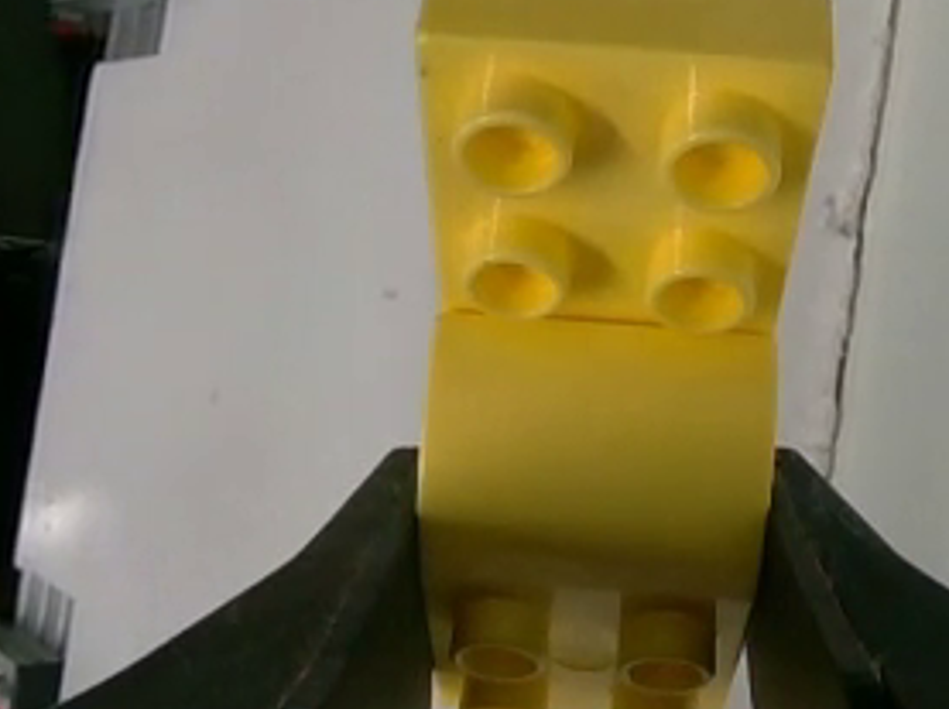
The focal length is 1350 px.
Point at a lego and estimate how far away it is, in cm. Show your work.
Position in the image: (625, 258)
Edges: (433, 346), (775, 373)
Apparent size = √((775 - 433)² + (373 - 346)²) = 343 px
True size ≈ 3.1 cm
Depth = focal length × true size / apparent size = 1350 × 3.1 / 343 = 12.2 cm
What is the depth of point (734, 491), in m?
0.121
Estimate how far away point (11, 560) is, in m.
0.904
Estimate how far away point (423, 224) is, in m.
0.555
